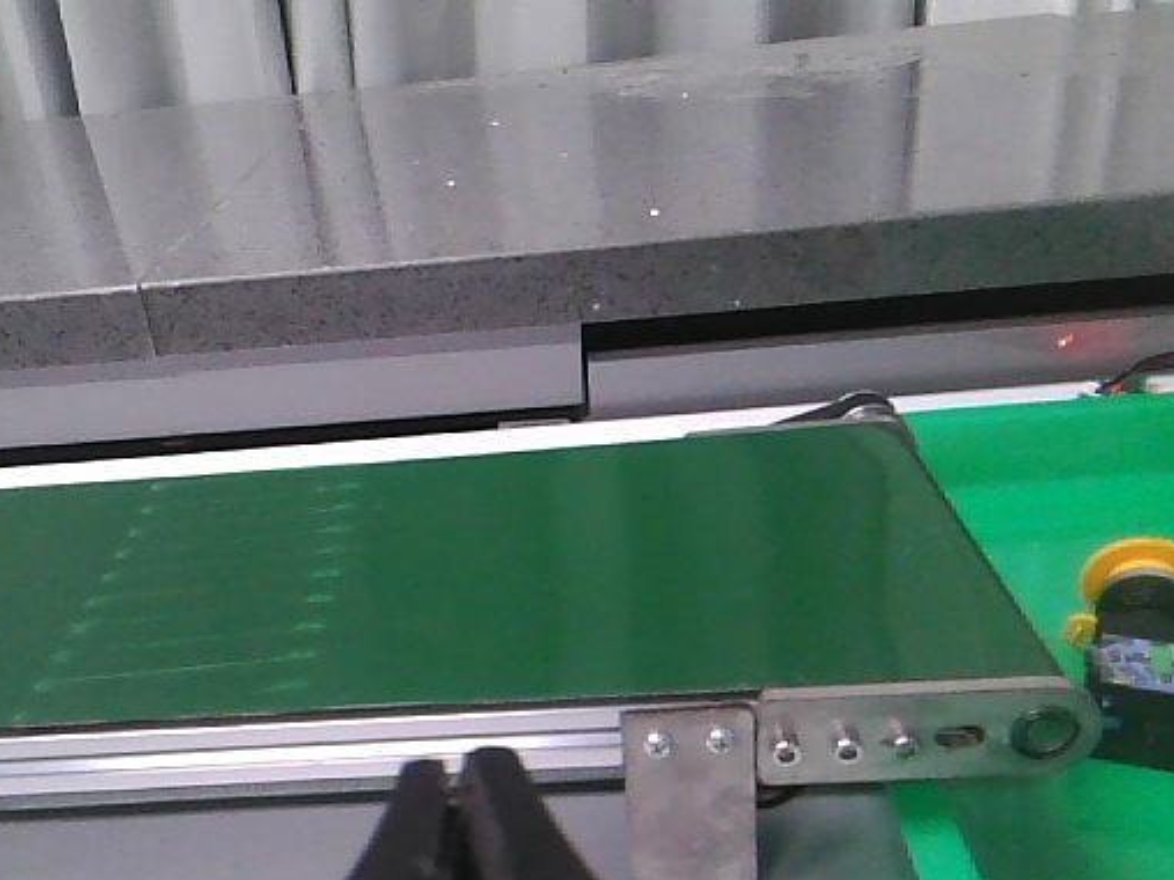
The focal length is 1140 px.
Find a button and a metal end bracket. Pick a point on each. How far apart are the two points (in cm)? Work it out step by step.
Button: at (1133, 626), depth ≈ 35.8 cm
Metal end bracket: at (693, 800), depth ≈ 30.3 cm
Gap in the image plane ≈ 15.4 cm
Depth gap = 35.8 - 30.3 = 5.5 cm
Distance = √(gap in the image plane² + depth gap²) = √(15.4² + 5.5²) = 16.4 cm
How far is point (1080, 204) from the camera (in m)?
0.525
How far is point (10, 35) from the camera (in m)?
1.103
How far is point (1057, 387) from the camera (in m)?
0.572
